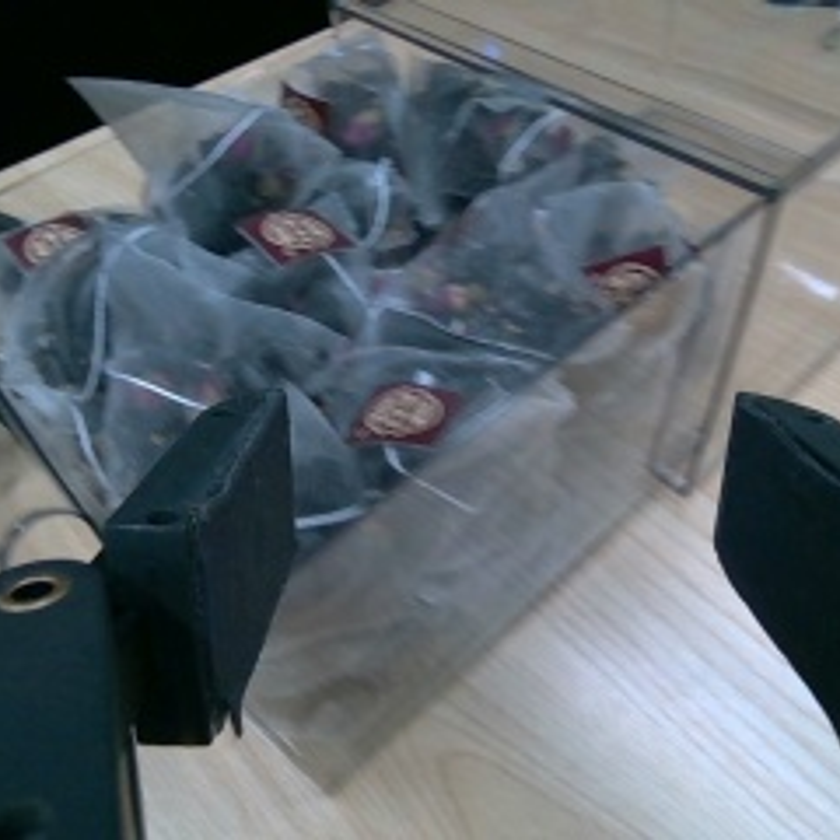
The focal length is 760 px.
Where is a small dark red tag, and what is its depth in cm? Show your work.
Position in the image: (411, 411)
Edge pixels: (362, 413), (453, 413)
Size in pixels = 453 - 362 = 91 px
Physical size ≈ 1.8 cm
Depth = focal length · physical size / size in pixels = 760 · 1.8 / 91 = 15.0 cm
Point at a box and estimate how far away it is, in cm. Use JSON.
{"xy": [806, 117], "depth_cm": 33.7}
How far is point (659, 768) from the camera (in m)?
0.19
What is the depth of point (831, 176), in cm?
16.9
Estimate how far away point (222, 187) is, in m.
0.18
